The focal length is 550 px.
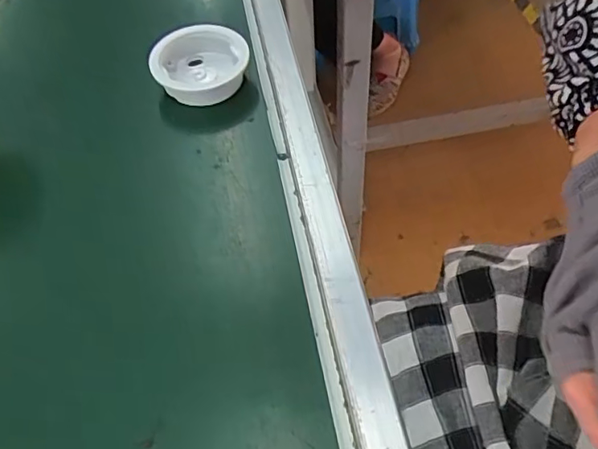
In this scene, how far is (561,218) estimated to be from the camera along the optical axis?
1.301m

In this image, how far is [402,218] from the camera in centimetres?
126.4

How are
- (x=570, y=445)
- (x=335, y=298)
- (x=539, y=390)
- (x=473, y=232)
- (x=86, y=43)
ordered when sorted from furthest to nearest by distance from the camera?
(x=473, y=232) > (x=86, y=43) > (x=539, y=390) > (x=570, y=445) > (x=335, y=298)

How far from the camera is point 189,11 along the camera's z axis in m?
0.613

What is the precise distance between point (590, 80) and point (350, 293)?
6.31 inches

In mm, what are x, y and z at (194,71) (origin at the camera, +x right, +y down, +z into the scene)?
(-81, -119, 429)

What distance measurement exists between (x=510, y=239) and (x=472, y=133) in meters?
0.267

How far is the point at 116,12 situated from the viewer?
634 millimetres

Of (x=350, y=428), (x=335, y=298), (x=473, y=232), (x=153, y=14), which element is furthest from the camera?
(x=473, y=232)

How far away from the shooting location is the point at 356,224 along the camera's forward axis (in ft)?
3.547

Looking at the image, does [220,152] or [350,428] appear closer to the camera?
[350,428]

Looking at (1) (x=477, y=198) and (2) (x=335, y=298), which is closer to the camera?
(2) (x=335, y=298)

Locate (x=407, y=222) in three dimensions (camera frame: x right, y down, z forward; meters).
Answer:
(0.250, -0.005, 1.267)

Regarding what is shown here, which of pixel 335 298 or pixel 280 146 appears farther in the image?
pixel 280 146

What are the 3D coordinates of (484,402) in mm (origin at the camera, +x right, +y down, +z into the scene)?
(127, 122, 378)

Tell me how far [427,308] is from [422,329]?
26 millimetres

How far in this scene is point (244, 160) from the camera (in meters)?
0.374

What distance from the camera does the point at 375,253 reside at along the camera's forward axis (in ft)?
4.054

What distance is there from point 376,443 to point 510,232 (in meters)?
1.148

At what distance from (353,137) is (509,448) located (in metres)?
0.621

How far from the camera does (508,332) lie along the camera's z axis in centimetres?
40.4

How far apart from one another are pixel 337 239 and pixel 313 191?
40mm

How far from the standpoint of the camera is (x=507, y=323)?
0.406 meters
